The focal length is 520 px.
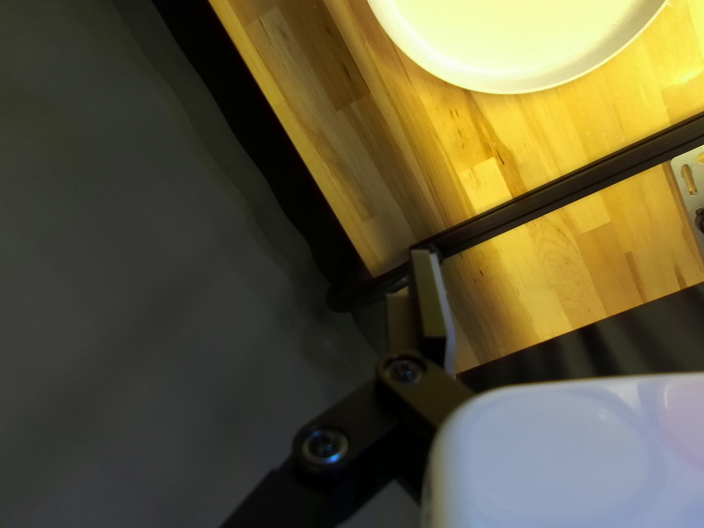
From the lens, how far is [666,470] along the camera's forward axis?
63mm

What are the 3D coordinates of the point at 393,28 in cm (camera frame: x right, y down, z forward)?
(3.3, -18.8, 41.9)

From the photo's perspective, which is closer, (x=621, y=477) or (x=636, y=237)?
(x=621, y=477)

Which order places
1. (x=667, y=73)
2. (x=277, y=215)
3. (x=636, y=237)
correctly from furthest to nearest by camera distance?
(x=277, y=215)
(x=636, y=237)
(x=667, y=73)

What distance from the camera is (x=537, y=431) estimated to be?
70mm

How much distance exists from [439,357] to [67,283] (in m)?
0.298

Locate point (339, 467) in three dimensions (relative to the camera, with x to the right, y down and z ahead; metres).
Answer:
(-0.002, 0.035, 0.089)

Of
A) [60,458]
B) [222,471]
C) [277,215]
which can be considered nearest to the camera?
[60,458]

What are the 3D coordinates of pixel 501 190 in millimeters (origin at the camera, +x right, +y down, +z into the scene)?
(137, -67, 473)

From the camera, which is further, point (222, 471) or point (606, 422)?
point (222, 471)

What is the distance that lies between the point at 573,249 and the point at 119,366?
1.302 feet

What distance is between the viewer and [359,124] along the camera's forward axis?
46.3 cm

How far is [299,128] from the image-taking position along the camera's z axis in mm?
471

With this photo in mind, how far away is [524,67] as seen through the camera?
0.425 metres

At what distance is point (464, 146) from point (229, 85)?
0.889 ft

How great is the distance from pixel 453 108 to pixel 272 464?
0.337 meters

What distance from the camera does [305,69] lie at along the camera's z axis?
0.449 m

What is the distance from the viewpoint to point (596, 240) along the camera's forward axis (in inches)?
18.88

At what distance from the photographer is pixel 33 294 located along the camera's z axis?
1.013ft

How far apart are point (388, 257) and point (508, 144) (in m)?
0.152

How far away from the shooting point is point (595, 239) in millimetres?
480

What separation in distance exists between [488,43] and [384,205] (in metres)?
0.162

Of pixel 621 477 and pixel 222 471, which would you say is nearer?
pixel 621 477
